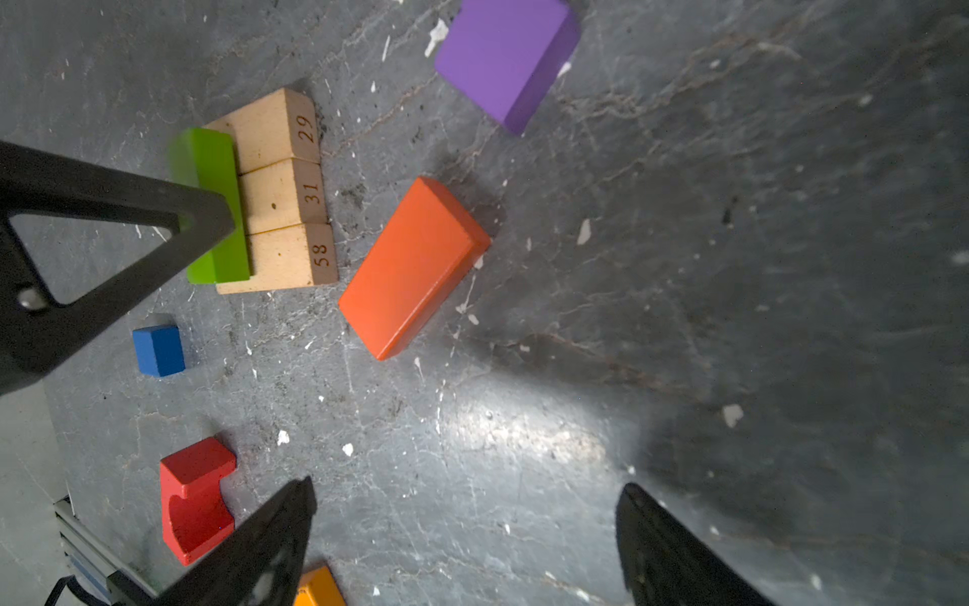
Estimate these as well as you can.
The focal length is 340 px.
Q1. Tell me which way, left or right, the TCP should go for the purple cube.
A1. I'm going with right.

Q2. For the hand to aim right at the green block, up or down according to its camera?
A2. It's up.

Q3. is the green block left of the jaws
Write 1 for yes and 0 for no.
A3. 1

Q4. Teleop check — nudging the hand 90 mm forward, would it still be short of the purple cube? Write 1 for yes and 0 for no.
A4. 0

